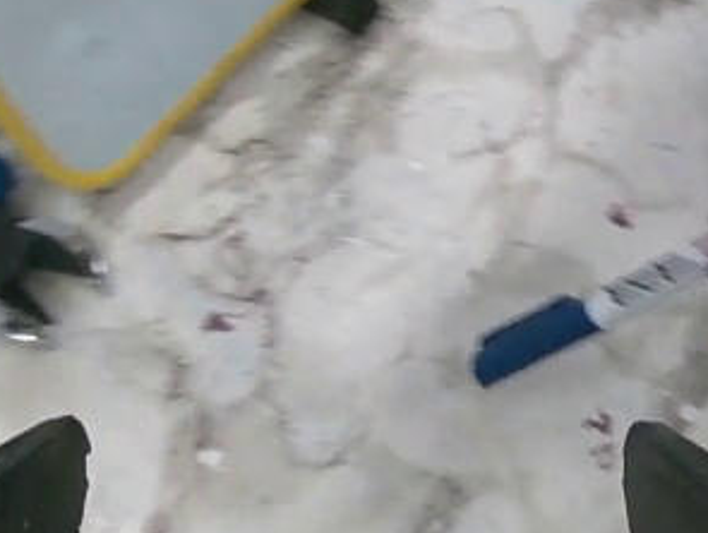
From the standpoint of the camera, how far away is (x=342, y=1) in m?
0.348

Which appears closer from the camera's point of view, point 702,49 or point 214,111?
point 214,111

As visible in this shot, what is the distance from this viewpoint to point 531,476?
31.2 cm

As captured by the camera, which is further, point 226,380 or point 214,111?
point 214,111

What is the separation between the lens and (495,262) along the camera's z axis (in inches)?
13.30

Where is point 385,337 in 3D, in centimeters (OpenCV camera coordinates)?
(1.1, 2.5, 32.5)

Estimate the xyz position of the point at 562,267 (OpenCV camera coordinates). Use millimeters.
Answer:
(76, 1, 339)

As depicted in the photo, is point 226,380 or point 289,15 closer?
point 226,380

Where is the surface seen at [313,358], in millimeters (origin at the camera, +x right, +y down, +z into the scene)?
(-14, 32, 321)

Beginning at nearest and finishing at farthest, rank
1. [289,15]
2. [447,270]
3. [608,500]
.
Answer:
1. [608,500]
2. [447,270]
3. [289,15]

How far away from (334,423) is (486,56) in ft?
0.509

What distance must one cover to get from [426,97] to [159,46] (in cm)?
10.3

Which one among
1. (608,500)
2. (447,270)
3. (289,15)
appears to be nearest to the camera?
(608,500)

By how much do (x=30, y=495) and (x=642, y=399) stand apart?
24.6 cm

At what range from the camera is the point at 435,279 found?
1.096ft

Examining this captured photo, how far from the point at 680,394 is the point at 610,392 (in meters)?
0.026

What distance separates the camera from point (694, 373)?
0.329 m

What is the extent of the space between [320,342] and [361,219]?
48 millimetres

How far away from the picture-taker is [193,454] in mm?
307

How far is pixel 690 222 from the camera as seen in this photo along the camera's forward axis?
349 mm

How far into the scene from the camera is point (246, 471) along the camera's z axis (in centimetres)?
30.6

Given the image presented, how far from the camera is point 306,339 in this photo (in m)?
0.323

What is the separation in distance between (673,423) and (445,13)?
0.179 meters
